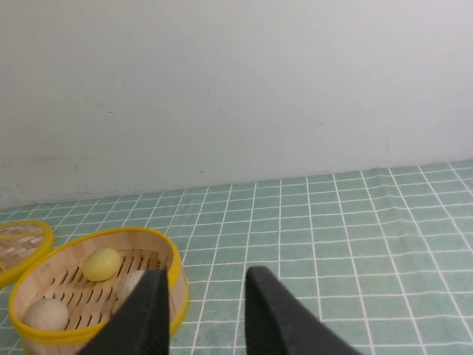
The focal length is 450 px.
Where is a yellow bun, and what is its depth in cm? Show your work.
Location: (102, 264)
Edges: (82, 271), (120, 258)
Apparent span = √((120 - 82)² + (271 - 258)²) = 40 px
Actual span ≈ 5.5 cm
Distance from the camera = focal length · actual span / apparent span = 450 · 5.5 / 40 = 61.9 cm
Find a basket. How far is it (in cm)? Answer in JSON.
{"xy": [53, 280], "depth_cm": 65.7}
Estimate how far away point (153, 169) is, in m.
0.933
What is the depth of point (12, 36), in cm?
84.3
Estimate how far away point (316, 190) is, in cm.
80.9
